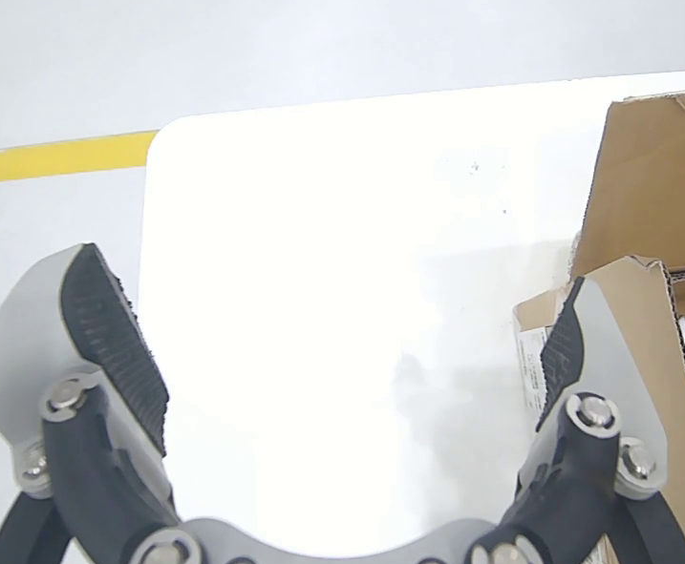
> Tell me the distance between the spot at 143,144 and the spot at 164,156. Use meters. Use a full sentence.
The estimated distance from the spot at 164,156 to the spot at 143,144 is 0.85 m.
> How far is the spot at 158,15 away from the spot at 426,85 in meters? Use a full sentence.
A straight line from the spot at 158,15 to the spot at 426,85 would be 0.83 m long.
> How far off is the spot at 143,144 from whoever took this picture in meters? Use a full sentence.
The camera is separated from the spot at 143,144 by 1.25 m.
> Depth reading at the spot at 92,61 in meters? Use a full sentence.
As far as I can tell, the spot at 92,61 is 1.30 m from the camera.
> the spot at 164,156 or the spot at 13,261 nearer to camera
Use a full sentence.
In the comparison between the spot at 164,156 and the spot at 13,261, the closer to the camera is the spot at 164,156.
> Kindly provide the distance between the spot at 189,8 and the spot at 92,61. Use meters. Use a full sentence.
Going straight from the spot at 189,8 to the spot at 92,61 covers 0.33 m.
> How far from the camera would you say the spot at 158,15 is in meters? Use a full sentence.
The z-distance from the camera to the spot at 158,15 is 1.29 m.
> camera to the spot at 189,8 distance pls
Use meters. Use a full sentence.
In this image, the depth of the spot at 189,8 is roughly 1.28 m.
